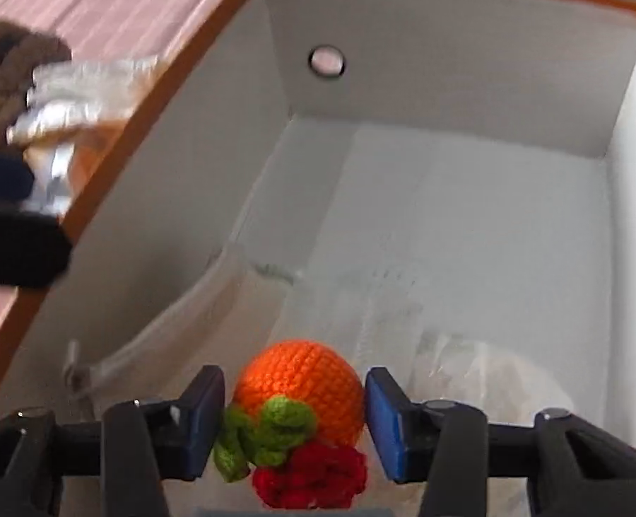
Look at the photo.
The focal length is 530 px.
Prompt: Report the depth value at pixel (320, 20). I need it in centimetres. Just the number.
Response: 27.3

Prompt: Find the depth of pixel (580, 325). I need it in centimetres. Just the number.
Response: 23.7

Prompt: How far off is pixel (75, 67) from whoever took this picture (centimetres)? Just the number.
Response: 31.4

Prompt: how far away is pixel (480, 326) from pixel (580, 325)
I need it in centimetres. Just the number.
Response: 5.2

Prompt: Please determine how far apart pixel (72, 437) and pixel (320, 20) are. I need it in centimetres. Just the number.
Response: 25.3

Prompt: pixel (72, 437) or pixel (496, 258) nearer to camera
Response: pixel (72, 437)

